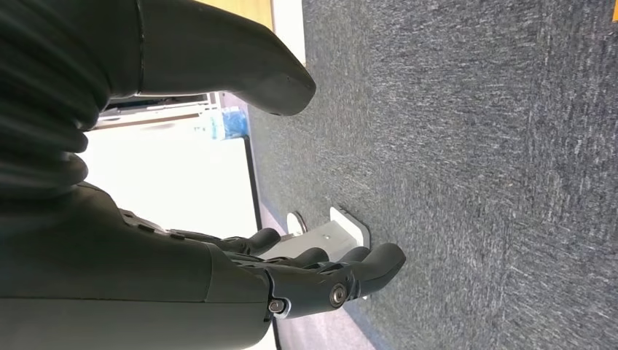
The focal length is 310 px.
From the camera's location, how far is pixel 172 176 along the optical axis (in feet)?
11.649

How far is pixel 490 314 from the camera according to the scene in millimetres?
874

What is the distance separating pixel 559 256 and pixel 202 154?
11.181 ft

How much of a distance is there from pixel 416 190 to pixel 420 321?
1.736 feet

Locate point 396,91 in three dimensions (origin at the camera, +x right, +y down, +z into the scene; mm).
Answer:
(297, -296, 1056)

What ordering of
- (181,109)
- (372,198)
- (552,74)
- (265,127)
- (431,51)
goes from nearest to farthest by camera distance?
(552,74), (431,51), (372,198), (265,127), (181,109)

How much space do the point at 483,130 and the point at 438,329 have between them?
0.731 metres

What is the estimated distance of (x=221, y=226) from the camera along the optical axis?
3.669m

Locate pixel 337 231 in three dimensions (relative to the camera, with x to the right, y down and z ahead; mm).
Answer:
(150, 264, 1586)

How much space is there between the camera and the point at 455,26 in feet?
2.603

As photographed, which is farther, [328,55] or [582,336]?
[328,55]

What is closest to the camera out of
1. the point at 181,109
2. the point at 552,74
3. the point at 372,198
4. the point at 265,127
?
the point at 552,74

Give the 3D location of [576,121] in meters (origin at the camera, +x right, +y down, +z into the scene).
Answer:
(0.511, -0.110, 0.592)

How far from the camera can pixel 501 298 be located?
83.2 centimetres

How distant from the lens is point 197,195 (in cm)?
359.9

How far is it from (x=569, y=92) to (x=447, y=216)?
46.1cm

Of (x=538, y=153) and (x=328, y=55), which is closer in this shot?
(x=538, y=153)

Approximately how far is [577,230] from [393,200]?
2.004 feet

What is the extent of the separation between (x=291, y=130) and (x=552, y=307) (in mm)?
1619

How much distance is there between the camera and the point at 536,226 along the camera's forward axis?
702mm

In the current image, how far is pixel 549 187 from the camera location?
0.659m

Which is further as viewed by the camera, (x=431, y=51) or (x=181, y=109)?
(x=181, y=109)

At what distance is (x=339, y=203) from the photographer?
1652 millimetres
